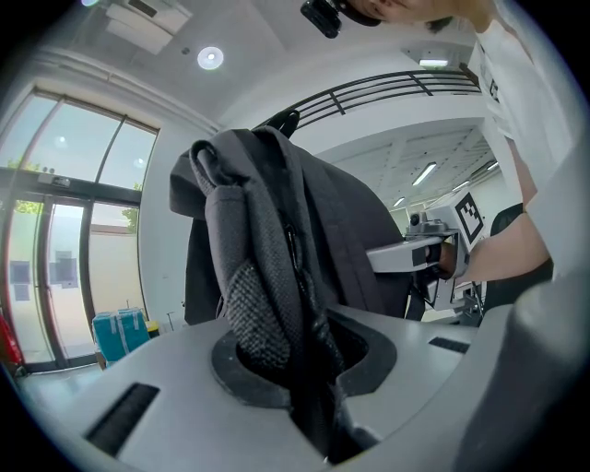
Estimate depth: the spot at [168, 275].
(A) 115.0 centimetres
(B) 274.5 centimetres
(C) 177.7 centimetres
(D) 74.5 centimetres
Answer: C
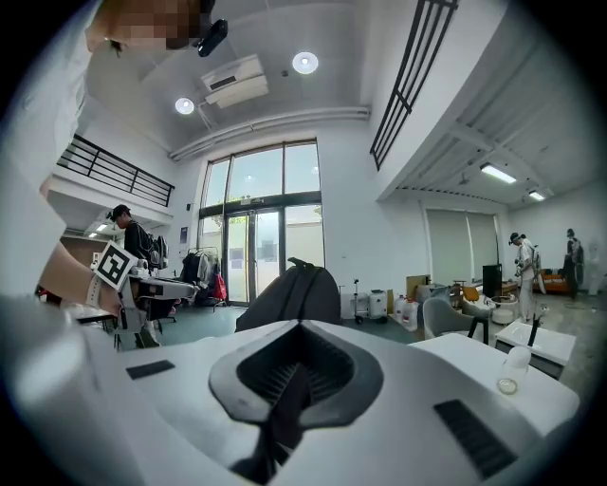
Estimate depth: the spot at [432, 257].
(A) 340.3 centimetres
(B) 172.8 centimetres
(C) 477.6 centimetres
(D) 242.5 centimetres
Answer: D
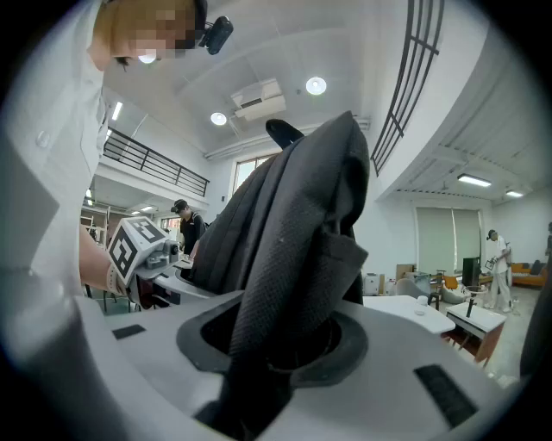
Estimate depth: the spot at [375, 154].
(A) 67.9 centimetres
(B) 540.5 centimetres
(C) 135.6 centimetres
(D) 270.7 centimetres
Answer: D
